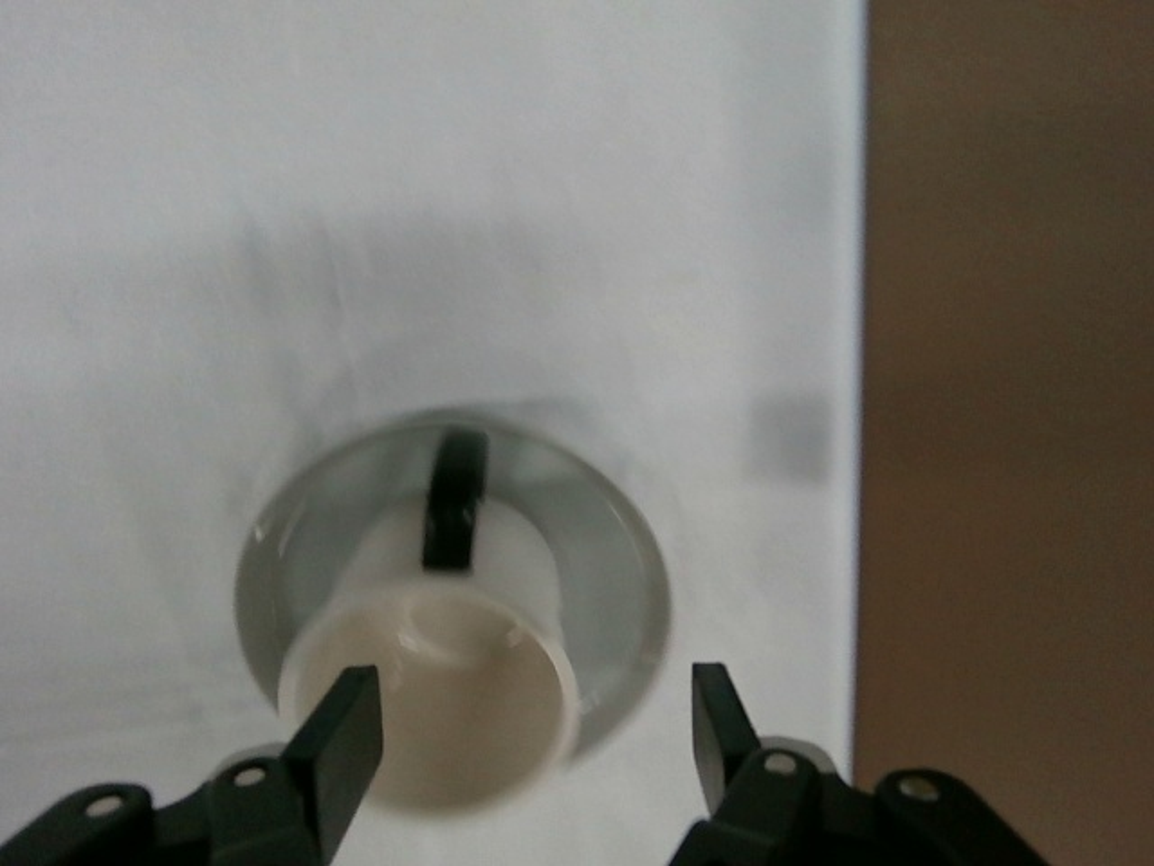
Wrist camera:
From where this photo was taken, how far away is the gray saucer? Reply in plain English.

Around 12.5 inches.

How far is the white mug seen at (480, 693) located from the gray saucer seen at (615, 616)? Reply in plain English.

The distance is about 2.7 inches.

